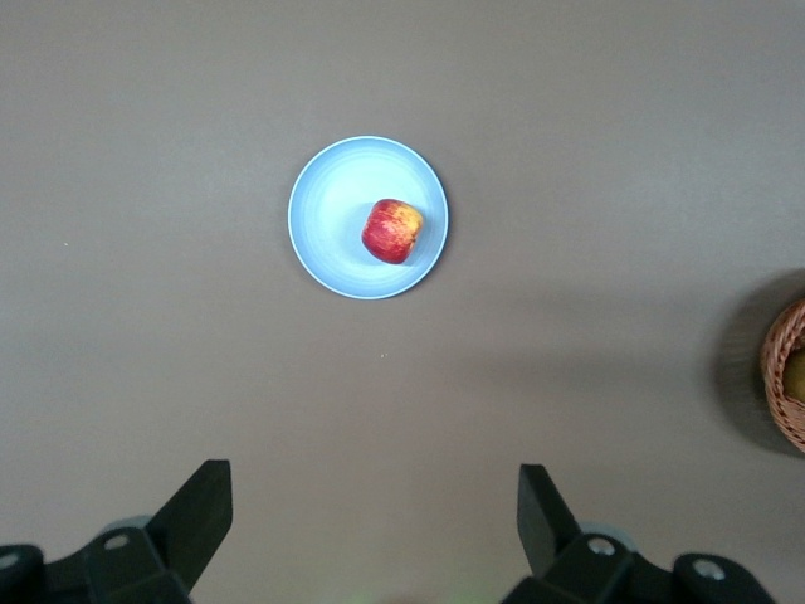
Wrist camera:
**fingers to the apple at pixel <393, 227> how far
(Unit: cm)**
roughly 42 cm

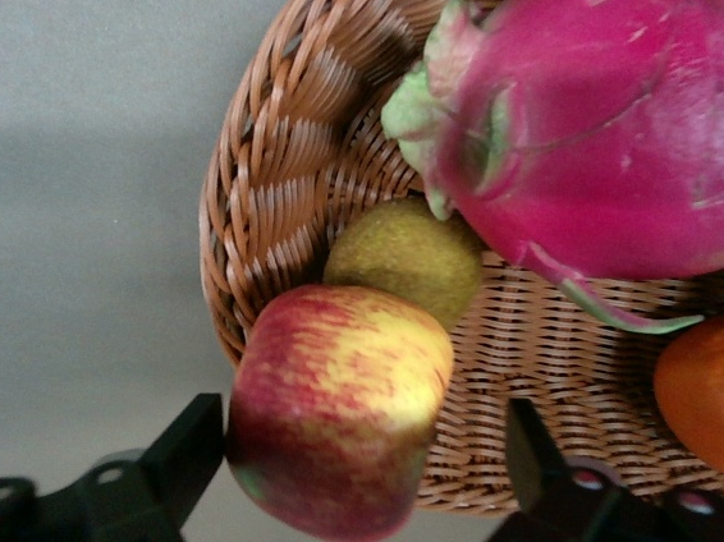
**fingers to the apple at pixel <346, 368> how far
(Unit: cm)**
roughly 5 cm

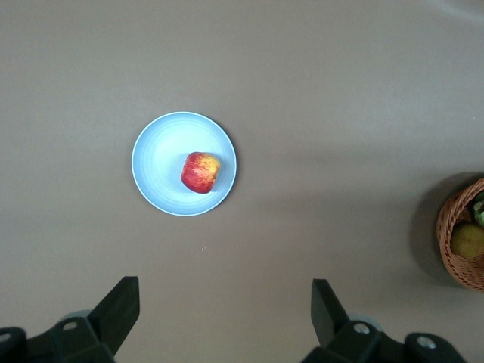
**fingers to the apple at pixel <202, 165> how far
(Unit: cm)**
roughly 36 cm

